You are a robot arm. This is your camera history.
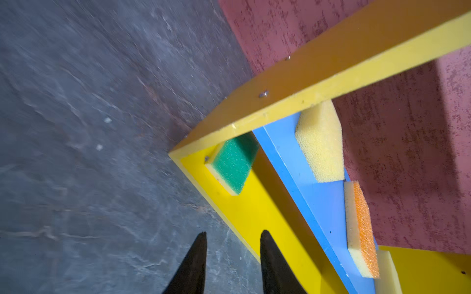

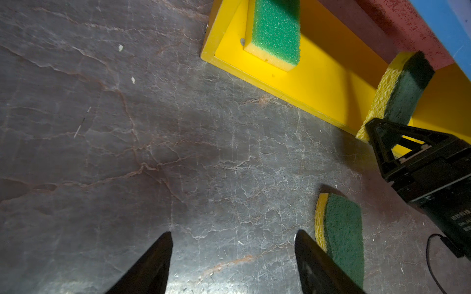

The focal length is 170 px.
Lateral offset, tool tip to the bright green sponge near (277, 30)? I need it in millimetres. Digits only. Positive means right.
51
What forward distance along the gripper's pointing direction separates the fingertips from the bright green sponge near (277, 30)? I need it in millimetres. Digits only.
170
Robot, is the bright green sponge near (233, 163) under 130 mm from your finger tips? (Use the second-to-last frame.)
nope
